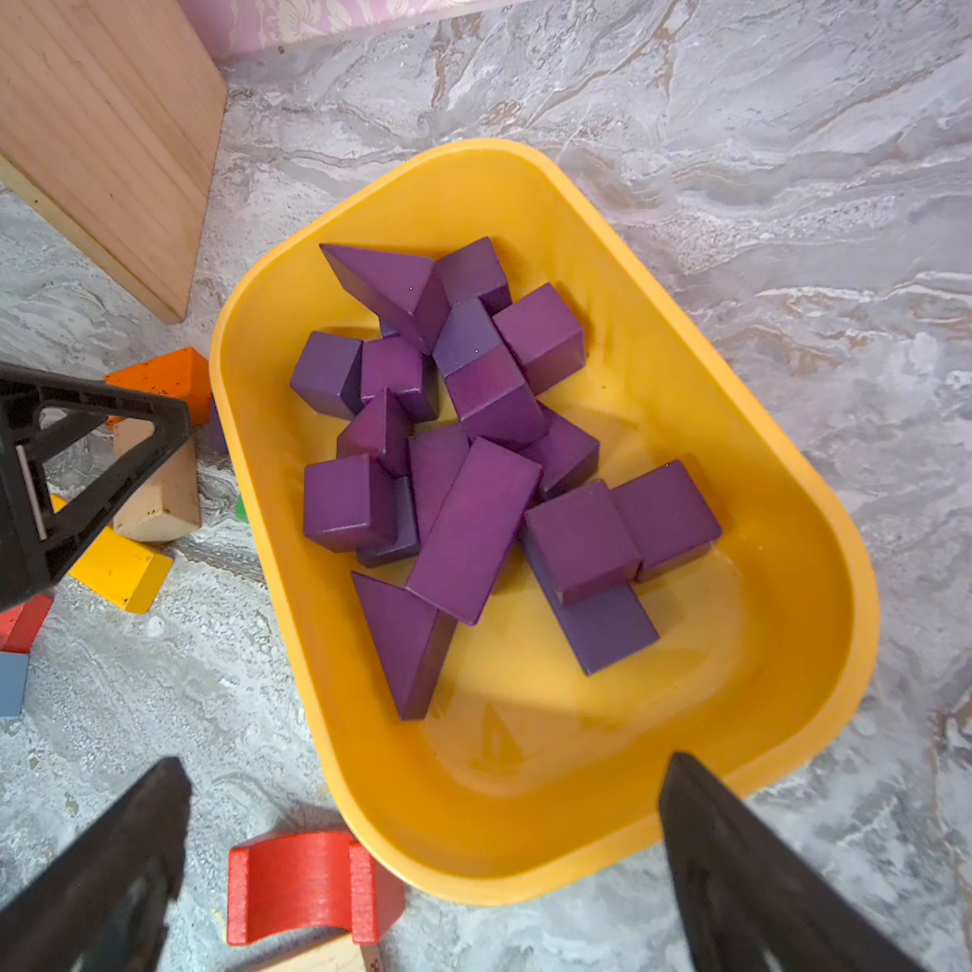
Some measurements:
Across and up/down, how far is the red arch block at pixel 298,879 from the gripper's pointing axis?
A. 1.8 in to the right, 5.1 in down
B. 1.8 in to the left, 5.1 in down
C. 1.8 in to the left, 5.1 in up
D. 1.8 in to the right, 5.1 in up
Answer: B. 1.8 in to the left, 5.1 in down
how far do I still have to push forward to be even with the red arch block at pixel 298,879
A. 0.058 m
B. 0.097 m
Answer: A. 0.058 m
